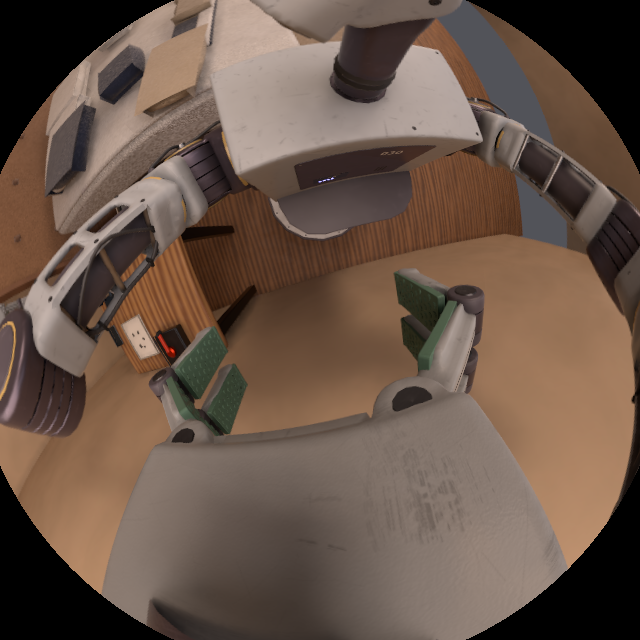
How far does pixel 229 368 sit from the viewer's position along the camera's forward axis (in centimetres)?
12.9

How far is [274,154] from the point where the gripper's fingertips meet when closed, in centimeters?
19.8

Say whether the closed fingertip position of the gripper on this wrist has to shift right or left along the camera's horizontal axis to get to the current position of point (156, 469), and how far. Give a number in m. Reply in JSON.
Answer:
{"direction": "left", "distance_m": 0.033}

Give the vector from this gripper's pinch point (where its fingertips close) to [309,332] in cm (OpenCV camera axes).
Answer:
(-3.4, 3.7, 65.4)

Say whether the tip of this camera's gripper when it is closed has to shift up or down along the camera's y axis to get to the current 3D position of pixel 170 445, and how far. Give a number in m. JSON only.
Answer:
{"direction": "down", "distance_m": 0.022}

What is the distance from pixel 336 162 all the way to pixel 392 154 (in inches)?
3.51

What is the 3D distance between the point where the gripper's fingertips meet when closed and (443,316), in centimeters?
8.3

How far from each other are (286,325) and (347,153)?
29.62 inches

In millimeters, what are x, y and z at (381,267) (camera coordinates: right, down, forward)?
(394, -336, 1291)

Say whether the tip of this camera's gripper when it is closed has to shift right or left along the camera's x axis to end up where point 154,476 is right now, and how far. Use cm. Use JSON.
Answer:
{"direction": "left", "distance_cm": 3.2}

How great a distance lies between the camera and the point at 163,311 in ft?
2.47

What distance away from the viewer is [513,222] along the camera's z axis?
4.384 ft

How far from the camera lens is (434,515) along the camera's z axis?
0.02 m

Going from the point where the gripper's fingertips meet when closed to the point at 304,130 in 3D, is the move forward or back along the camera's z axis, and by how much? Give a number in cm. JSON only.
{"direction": "forward", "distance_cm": 3.6}

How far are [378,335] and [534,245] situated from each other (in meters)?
1.59

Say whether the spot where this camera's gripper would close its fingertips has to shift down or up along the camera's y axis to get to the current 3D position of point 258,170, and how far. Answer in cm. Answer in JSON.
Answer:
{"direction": "up", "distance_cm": 18.0}

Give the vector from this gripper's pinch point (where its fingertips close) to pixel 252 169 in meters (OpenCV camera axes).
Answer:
(-0.069, -0.175, 0.055)

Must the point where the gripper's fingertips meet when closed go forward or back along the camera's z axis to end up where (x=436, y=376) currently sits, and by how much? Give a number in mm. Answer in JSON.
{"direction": "back", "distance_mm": 82}

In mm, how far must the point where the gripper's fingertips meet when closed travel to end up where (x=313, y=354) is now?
525

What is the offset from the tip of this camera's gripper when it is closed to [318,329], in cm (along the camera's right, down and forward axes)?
(0.0, 2.5, 65.5)
